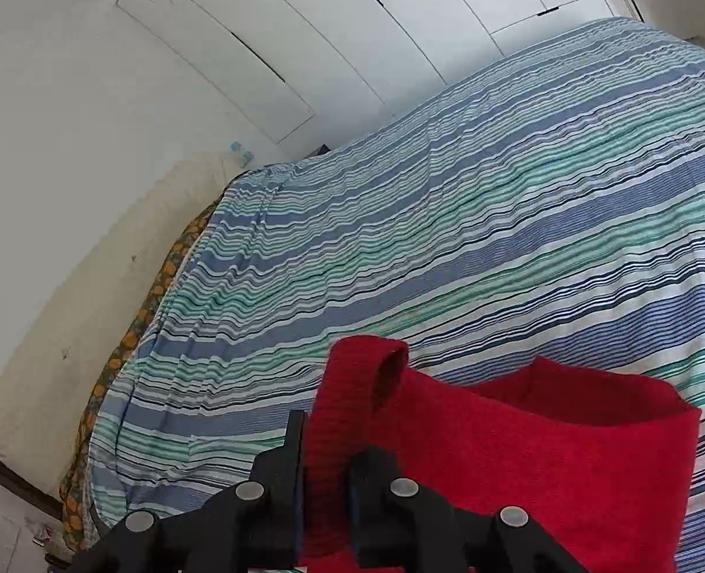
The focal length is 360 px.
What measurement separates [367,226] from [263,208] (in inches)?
21.10

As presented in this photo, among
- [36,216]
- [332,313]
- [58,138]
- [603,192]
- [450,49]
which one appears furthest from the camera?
[450,49]

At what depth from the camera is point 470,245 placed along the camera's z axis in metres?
0.52

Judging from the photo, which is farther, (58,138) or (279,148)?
(279,148)

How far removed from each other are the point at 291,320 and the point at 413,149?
1.980ft

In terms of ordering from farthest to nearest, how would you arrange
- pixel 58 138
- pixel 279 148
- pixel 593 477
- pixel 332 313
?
1. pixel 279 148
2. pixel 58 138
3. pixel 332 313
4. pixel 593 477

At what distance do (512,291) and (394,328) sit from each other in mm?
181

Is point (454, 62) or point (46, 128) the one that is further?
point (454, 62)

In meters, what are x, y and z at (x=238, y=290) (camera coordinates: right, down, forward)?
(-0.318, 0.008, 0.967)

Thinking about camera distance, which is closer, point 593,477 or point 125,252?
point 593,477

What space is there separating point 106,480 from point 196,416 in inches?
12.11

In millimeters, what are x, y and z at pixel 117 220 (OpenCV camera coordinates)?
(-939, -296, 1217)

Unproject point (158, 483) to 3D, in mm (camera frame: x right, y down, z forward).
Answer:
(-420, 424, 611)

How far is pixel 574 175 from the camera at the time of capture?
461 millimetres

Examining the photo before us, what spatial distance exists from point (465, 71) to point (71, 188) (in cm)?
201.2

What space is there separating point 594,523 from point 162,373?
0.92m

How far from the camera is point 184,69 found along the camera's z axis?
1858 millimetres

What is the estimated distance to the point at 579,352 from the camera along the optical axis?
0.977 ft

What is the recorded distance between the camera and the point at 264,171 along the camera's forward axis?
1.48m

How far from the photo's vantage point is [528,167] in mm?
546

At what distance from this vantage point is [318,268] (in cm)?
83.4

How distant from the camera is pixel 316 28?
165.0 cm

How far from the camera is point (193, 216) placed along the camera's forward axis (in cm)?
133.1
